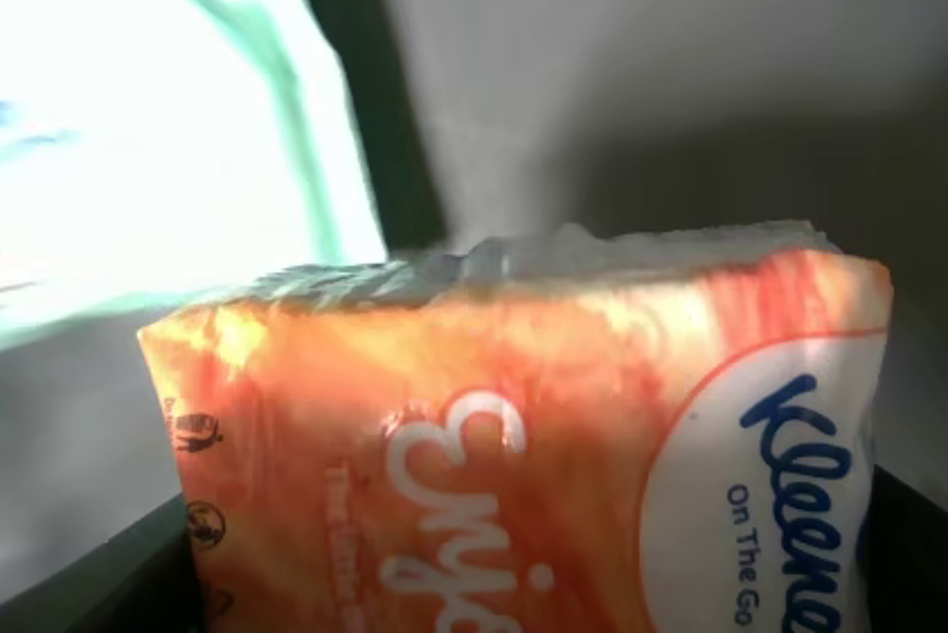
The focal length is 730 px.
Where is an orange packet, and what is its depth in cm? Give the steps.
Position in the image: (523, 438)
Edges: (171, 436), (867, 426)
Span in the image = √((867 - 171)² + (436 - 426)²) = 696 px
Real span ≈ 6.5 cm
Depth = focal length × real span / span in the image = 730 × 6.5 / 696 = 6.8 cm
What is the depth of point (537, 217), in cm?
14.7
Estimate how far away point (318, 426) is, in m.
0.067
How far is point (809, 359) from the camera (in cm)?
6.4
